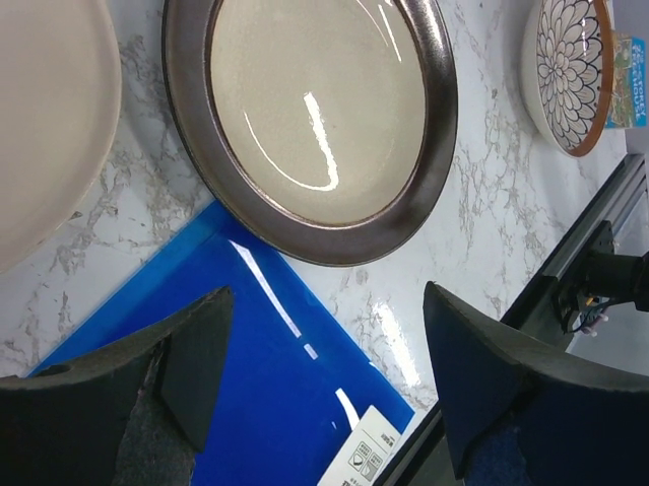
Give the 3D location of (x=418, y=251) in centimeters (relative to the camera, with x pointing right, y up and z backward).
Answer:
(8.3, -0.7, -34.8)

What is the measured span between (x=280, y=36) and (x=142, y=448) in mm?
243

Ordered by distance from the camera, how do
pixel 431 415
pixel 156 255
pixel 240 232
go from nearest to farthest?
pixel 156 255 < pixel 240 232 < pixel 431 415

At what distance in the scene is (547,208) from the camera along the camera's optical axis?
0.494m

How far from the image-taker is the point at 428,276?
0.359 meters

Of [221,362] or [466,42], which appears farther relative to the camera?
[466,42]

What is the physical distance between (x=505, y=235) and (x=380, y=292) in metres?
0.197

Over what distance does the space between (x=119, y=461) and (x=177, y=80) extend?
0.167m

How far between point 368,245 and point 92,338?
0.553ft

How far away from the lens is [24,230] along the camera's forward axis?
181mm

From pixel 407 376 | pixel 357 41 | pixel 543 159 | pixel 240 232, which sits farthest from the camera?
pixel 543 159

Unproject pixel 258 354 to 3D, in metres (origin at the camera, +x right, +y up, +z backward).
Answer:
(-0.043, -0.072, -0.257)

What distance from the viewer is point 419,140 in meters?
0.308

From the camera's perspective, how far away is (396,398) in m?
0.334

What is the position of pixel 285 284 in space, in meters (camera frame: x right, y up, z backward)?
(-0.026, -0.028, -0.266)

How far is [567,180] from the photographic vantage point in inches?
20.48

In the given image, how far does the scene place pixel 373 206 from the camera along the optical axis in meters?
0.289

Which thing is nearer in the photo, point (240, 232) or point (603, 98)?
point (240, 232)

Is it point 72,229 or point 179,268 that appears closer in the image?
point 72,229

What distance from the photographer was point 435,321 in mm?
130

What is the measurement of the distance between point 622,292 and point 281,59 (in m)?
0.524

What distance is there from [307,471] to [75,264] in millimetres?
208

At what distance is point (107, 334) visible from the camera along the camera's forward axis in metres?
0.204
